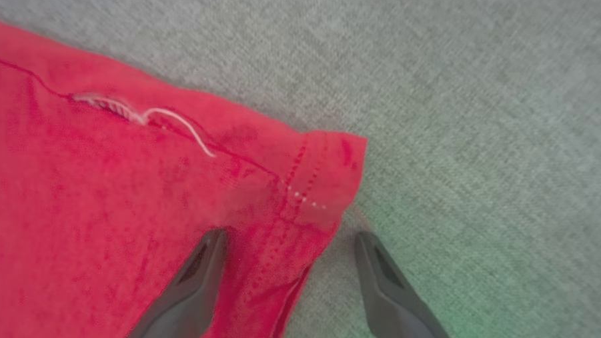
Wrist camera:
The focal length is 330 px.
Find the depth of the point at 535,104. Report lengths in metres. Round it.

0.10 metres.

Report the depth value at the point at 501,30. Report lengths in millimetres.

108 millimetres.

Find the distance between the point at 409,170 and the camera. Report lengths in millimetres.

101 millimetres.

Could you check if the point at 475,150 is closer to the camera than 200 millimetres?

Yes.

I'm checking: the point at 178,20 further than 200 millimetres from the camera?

No.

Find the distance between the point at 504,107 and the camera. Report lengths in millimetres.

104 millimetres.

